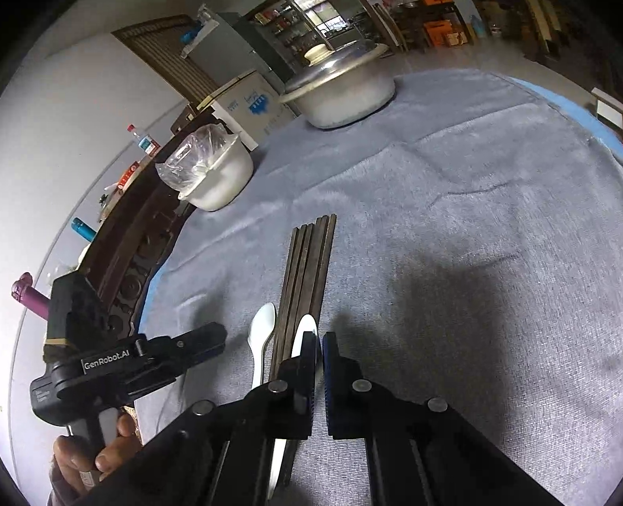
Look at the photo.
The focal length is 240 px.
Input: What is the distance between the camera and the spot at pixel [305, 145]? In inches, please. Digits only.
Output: 15.9
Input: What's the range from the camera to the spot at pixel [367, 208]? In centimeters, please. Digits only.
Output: 22.0
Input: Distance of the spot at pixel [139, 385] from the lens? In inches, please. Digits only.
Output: 5.6
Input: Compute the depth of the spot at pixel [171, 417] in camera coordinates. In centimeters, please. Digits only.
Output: 21.4
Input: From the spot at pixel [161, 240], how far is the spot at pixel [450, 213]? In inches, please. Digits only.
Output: 24.7
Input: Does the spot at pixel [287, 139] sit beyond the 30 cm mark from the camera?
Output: yes
